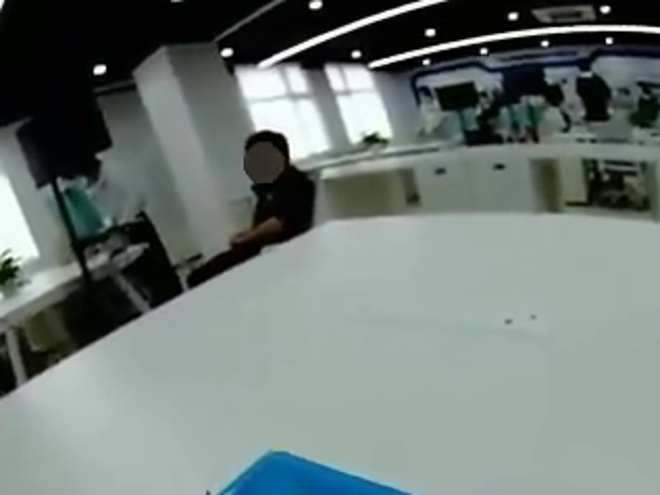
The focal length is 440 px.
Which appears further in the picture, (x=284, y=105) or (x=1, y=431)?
(x=284, y=105)

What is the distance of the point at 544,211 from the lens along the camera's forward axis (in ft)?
8.41

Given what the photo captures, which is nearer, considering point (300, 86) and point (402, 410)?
point (402, 410)

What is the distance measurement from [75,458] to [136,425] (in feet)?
0.25

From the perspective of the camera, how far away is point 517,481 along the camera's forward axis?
9.70 inches

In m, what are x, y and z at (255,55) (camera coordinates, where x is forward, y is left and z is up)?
(5.306, 0.782, 2.545)

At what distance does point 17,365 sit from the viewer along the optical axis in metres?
1.60

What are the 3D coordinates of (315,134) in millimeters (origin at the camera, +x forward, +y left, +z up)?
(6103, 134, 1608)

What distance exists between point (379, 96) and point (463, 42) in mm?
1954

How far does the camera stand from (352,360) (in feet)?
1.50

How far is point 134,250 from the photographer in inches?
85.10

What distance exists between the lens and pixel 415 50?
626.9cm

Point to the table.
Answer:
(625,385)

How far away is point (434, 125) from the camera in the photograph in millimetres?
5497

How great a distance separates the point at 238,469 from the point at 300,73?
251.23 inches

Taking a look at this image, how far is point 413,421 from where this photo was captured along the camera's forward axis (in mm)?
334

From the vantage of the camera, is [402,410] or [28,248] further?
[28,248]

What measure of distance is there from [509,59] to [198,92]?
3.88 metres
